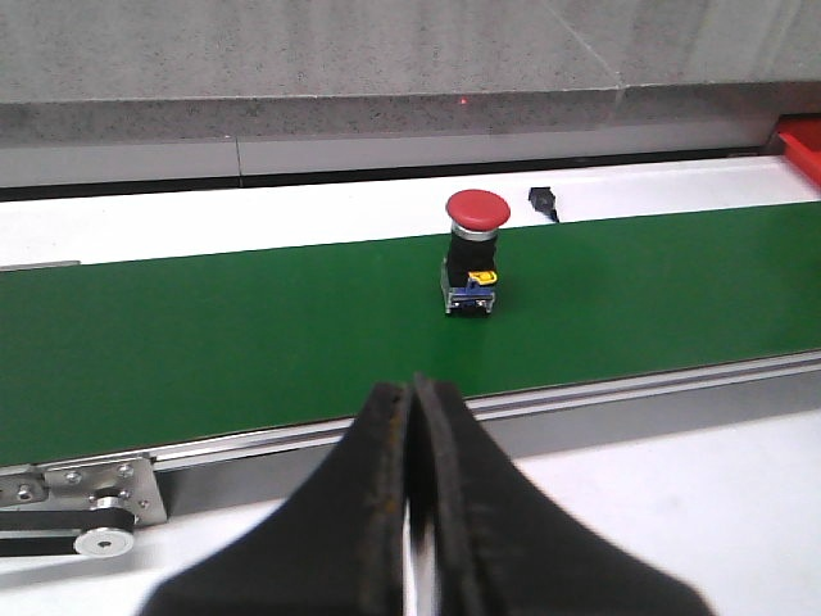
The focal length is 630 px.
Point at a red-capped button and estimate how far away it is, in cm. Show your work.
Position in the image: (477, 211)
Edge pixels: (447, 210), (509, 210)
Apparent size = 509 − 447 = 62 px
Physical size ≈ 3.7 cm
Distance = focal length × physical size / apparent size = 630 × 3.7 / 62 = 37.6 cm
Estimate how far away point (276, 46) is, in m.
0.632
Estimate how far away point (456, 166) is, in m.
0.655
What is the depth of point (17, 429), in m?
0.324
